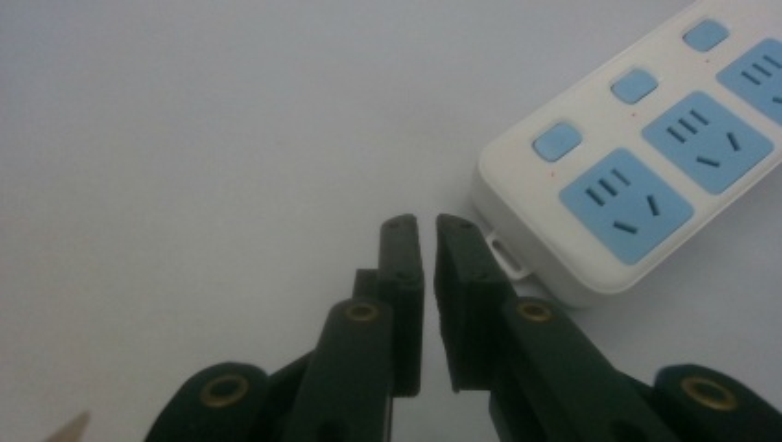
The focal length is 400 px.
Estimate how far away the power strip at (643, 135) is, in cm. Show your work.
Real span ~ 7.2 cm
Edges: (597, 68), (703, 223)
Span in pixels = sqrt((703 - 597)**2 + (223 - 68)**2) = 188 px
Depth = focal length * real span / span in pixels = 400 * 7.2 / 188 = 15.3 cm
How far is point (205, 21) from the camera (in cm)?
22.7
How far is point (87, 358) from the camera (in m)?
0.161
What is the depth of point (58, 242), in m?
0.182
